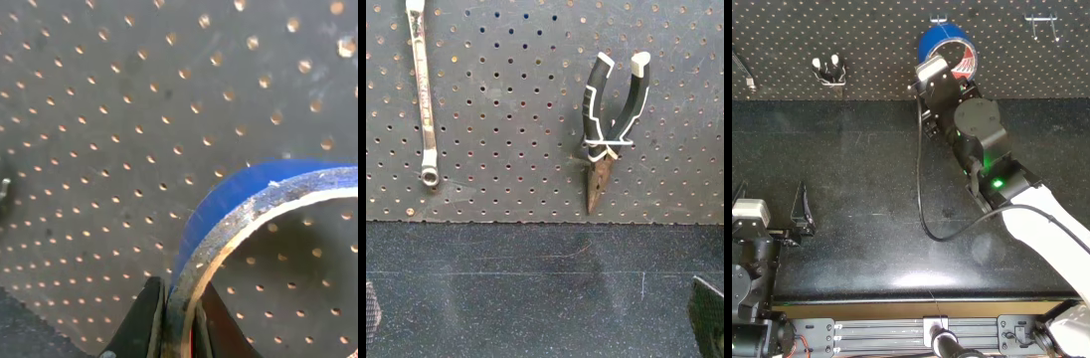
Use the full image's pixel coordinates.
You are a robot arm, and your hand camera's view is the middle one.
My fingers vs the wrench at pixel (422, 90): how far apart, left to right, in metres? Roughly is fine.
I'd say 0.11 m left.

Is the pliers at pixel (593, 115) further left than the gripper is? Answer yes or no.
no

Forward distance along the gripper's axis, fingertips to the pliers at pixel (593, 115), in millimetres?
About 204 mm.

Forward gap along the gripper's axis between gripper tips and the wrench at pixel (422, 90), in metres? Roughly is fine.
Around 0.22 m to go.

